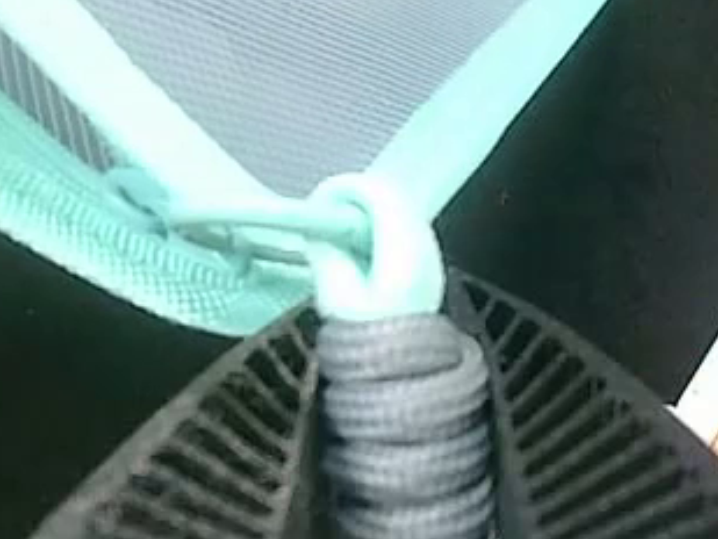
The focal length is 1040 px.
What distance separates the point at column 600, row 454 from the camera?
roughly 9.9 cm
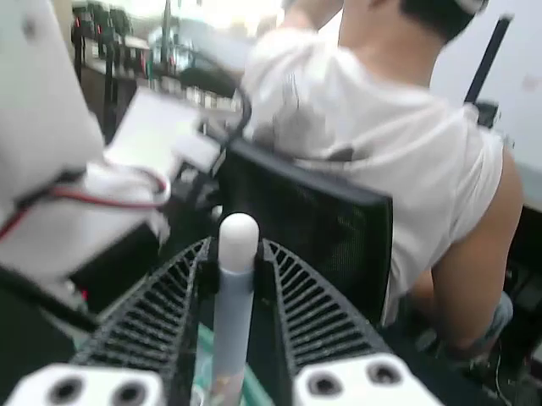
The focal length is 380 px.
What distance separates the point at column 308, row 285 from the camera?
roughly 11.3 cm
